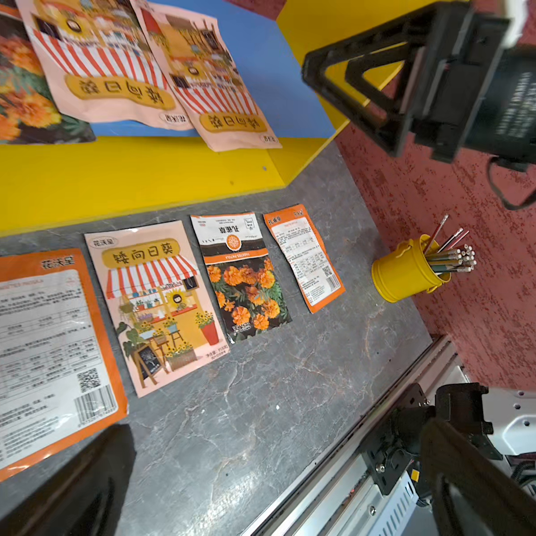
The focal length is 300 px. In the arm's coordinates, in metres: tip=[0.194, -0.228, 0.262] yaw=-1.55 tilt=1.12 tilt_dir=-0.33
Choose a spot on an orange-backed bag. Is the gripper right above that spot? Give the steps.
Orange-backed bag: pixel (39, 382)
Spot straight below the gripper: (115, 450)
Gap right in the image ≈ -0.072 m
Gap up in the image ≈ 0.048 m
Image right, in the arm's axes = (cos(yaw), sin(yaw)) = (cos(-1.55), sin(-1.55)) = (0.021, -1.000)
Image up, in the arm's axes = (-sin(yaw), cos(yaw)) = (1.000, 0.021)
Move = gap right * image right + gap up * image up = -0.072 * (0.021, -1.000) + 0.048 * (1.000, 0.021) = (0.046, 0.073) m
Target = tip + move = (0.194, -0.228) + (0.046, 0.073) = (0.240, -0.155) m
Length of the move = sqrt(0.046^2 + 0.073^2) = 0.086 m
Lined up (within 0.02 m)? 0.086 >= 0.02, so no
